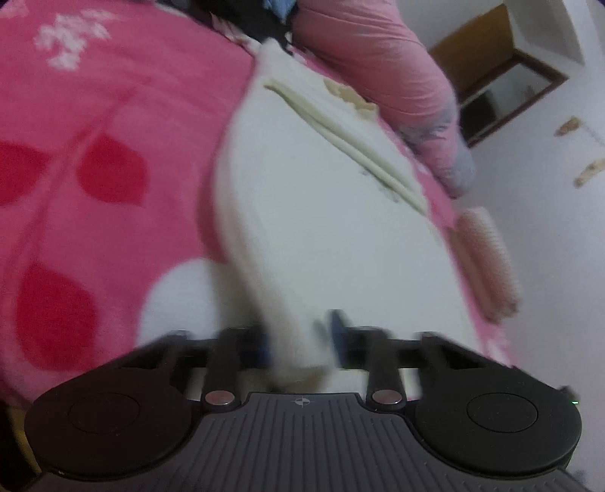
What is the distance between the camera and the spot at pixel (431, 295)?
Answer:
About 0.318 m
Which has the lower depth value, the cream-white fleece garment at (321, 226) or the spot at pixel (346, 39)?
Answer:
The cream-white fleece garment at (321, 226)
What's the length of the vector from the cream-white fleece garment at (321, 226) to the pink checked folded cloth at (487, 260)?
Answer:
About 0.545 m
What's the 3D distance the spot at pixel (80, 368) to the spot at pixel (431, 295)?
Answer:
About 0.343 m
